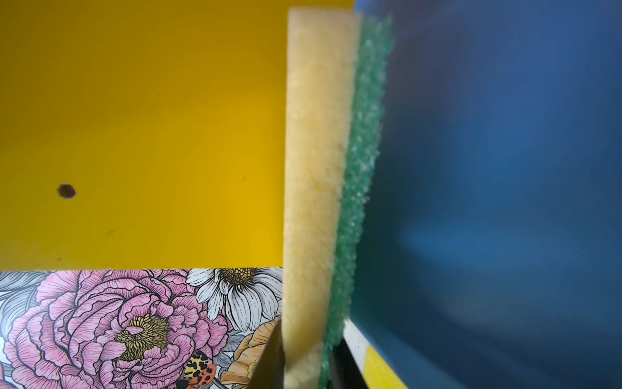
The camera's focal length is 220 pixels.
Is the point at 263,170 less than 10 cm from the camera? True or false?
false

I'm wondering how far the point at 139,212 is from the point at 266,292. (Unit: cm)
roughly 48.2 cm

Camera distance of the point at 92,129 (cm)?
roughly 9.7 cm

